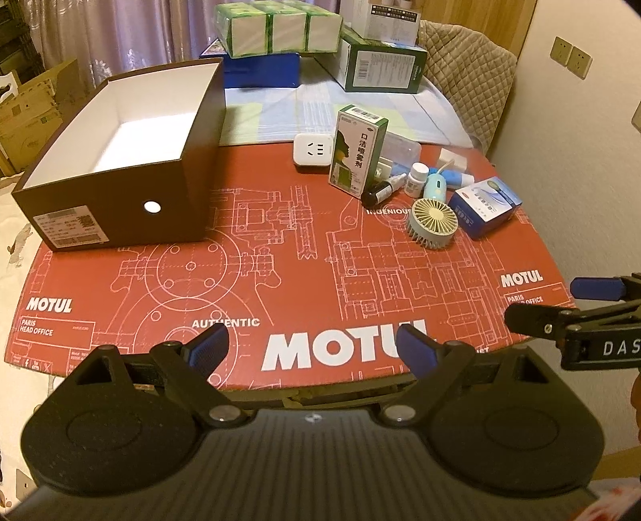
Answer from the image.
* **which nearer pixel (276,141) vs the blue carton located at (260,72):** pixel (276,141)
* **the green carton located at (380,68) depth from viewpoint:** 57.6 centimeters
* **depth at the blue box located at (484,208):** 35.6 centimeters
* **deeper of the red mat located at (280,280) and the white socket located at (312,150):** the white socket
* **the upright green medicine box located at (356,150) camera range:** 35.1 centimeters
